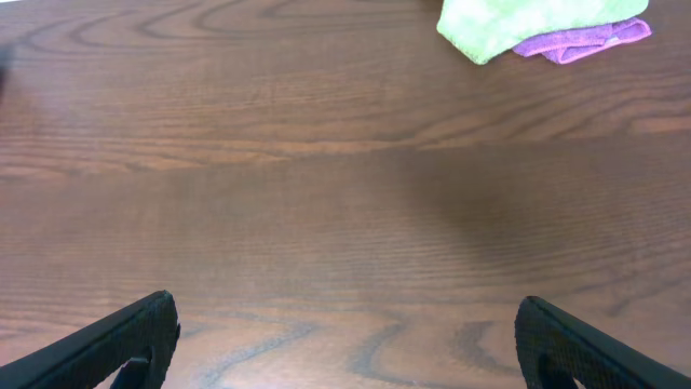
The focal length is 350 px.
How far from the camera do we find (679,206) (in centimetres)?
32.8

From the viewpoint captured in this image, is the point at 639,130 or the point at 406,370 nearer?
the point at 406,370

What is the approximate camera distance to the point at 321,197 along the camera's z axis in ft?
1.23

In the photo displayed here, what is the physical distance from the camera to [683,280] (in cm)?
30.3

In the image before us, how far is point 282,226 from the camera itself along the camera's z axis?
1.209 feet

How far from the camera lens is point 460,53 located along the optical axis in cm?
42.9

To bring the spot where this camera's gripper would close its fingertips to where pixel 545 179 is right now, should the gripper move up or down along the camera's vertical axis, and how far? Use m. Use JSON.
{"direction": "up", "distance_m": 0.048}

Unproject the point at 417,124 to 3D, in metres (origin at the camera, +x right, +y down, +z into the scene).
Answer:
(0.085, -0.077, 0.397)

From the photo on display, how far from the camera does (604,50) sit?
0.41m

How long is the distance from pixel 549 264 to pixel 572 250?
27mm

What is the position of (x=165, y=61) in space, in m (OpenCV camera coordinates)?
(-0.247, -0.185, 0.487)

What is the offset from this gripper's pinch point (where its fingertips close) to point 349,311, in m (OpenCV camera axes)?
(0.007, 0.076, 0.232)

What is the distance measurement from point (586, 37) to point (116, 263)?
0.58m

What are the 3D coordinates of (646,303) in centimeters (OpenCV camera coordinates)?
(26.3, 9.5, 30.0)

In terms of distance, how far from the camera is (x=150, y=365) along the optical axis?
0.275 ft

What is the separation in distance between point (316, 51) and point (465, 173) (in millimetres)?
250

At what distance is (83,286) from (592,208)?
52.6 centimetres

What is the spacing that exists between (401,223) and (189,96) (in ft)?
1.05

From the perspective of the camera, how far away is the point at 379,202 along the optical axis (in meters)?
0.37

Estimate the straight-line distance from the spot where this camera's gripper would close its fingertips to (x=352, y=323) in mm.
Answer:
243

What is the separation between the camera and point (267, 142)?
0.41 m

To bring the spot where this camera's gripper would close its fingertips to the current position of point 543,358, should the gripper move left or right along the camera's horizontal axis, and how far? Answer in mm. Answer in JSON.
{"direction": "right", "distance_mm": 48}

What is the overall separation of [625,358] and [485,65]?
1.373ft

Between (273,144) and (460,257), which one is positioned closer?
(460,257)

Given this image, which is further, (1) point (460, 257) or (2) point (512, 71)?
(2) point (512, 71)

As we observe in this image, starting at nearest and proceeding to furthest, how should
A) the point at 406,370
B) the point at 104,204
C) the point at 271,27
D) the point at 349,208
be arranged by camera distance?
the point at 406,370, the point at 349,208, the point at 104,204, the point at 271,27

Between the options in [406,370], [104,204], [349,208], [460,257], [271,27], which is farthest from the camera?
[271,27]
